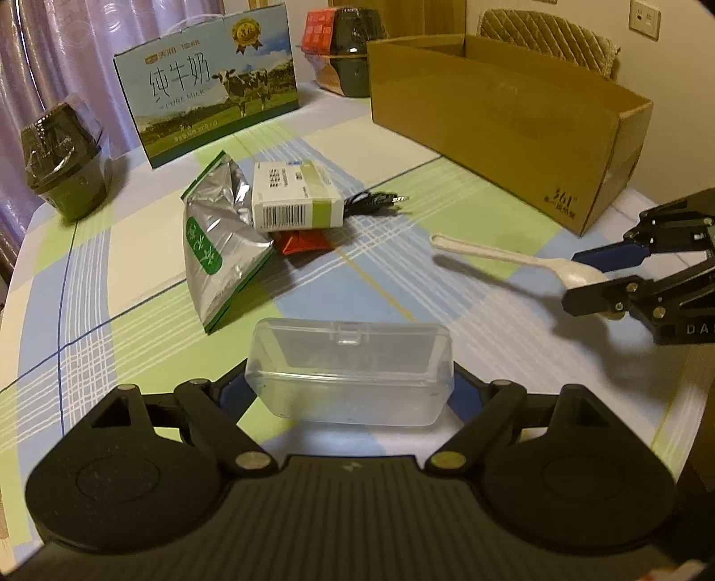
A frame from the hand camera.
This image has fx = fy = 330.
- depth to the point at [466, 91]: 294 millimetres
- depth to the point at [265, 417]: 192 millimetres
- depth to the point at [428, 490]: 52 millimetres
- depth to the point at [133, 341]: 237 millimetres
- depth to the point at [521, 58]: 379 millimetres
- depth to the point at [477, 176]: 354 millimetres
